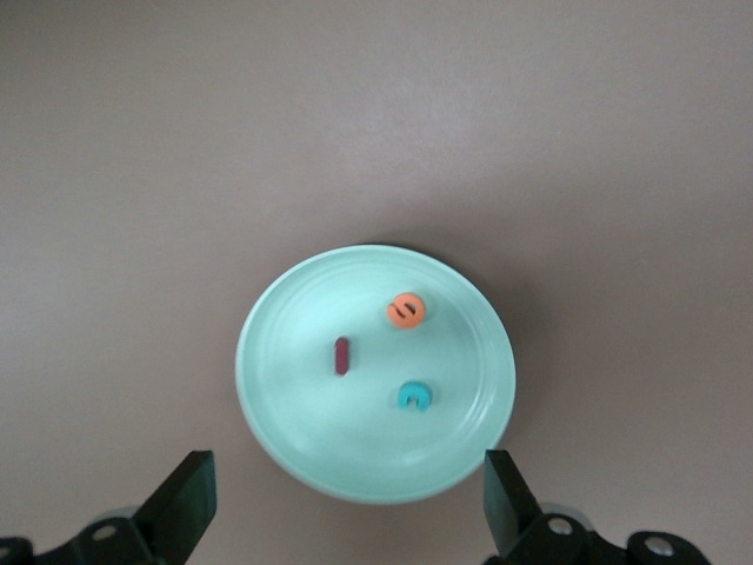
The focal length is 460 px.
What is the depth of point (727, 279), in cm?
30.8
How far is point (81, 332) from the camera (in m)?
0.352
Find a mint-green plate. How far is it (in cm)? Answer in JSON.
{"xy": [341, 434], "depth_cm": 35.0}
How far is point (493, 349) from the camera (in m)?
0.311
